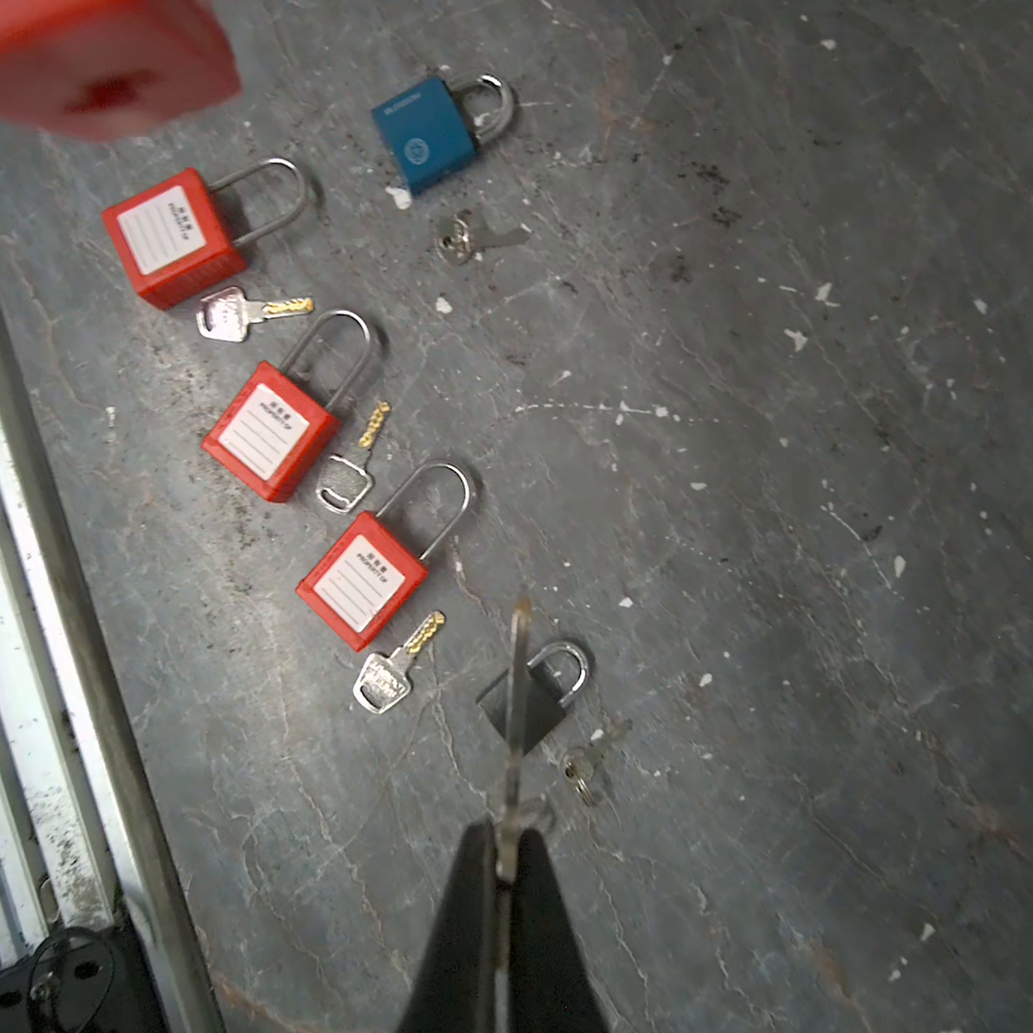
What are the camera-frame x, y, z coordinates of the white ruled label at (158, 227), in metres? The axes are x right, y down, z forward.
(-0.149, -0.119, 0.255)
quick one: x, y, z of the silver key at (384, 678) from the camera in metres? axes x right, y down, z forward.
(-0.055, 0.068, 0.273)
